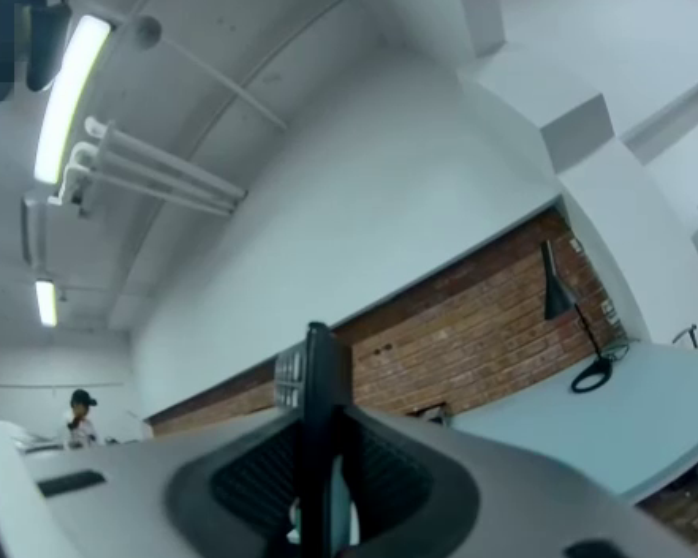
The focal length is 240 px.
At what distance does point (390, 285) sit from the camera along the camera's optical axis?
3.638ft

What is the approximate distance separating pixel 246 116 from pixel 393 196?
1.353m

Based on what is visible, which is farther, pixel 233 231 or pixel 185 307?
pixel 185 307

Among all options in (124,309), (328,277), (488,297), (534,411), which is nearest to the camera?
(534,411)

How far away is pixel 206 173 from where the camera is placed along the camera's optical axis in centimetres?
153.5

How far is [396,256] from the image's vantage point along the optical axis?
1114mm

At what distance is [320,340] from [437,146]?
1.290 m

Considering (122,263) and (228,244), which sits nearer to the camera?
(228,244)

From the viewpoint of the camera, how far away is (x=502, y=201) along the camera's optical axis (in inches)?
35.85

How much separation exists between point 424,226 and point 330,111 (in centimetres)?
113.8

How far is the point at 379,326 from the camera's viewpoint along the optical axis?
1239 mm

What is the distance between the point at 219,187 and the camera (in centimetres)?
166.9

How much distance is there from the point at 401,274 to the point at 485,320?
0.440m

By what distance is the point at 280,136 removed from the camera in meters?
1.699

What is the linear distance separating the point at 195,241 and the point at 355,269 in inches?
73.25

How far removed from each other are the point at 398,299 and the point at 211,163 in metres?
1.851

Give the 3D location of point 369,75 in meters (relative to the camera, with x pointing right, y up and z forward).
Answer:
(0.161, 1.421, 1.374)

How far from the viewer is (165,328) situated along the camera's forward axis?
7.535ft

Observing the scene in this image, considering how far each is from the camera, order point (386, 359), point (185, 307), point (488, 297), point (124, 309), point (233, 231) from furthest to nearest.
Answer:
point (124, 309) → point (185, 307) → point (233, 231) → point (386, 359) → point (488, 297)

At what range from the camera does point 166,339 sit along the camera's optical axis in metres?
2.238

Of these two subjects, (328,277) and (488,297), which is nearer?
(488,297)

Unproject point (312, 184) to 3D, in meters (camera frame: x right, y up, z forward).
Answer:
(-0.227, 0.608, 1.447)

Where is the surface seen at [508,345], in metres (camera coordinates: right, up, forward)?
(0.711, -0.286, 0.926)
